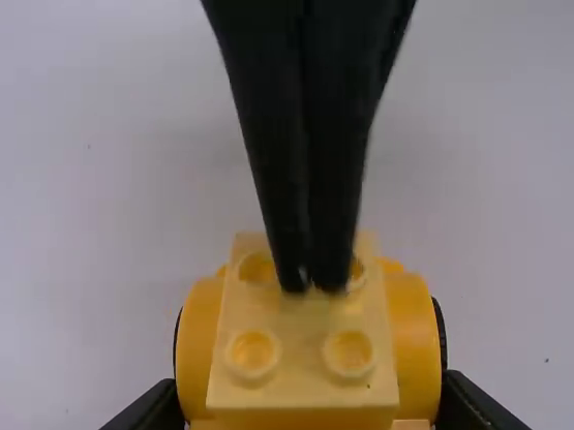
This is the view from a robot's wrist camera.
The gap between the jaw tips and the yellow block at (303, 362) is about 33 mm.
